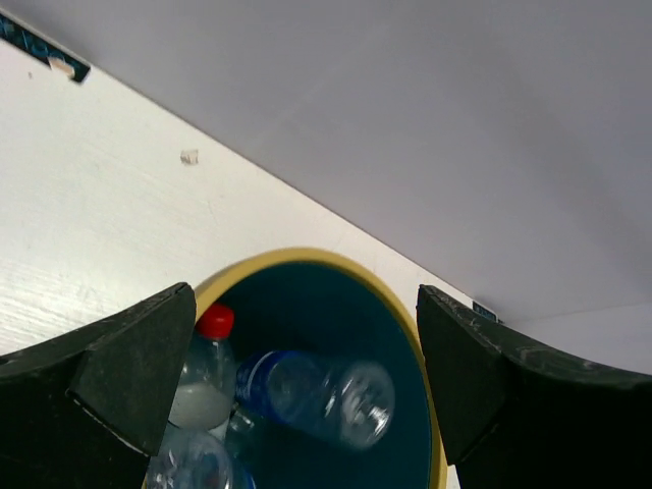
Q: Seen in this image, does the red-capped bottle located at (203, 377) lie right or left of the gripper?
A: left
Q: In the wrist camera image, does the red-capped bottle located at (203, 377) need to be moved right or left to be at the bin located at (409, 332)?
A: right
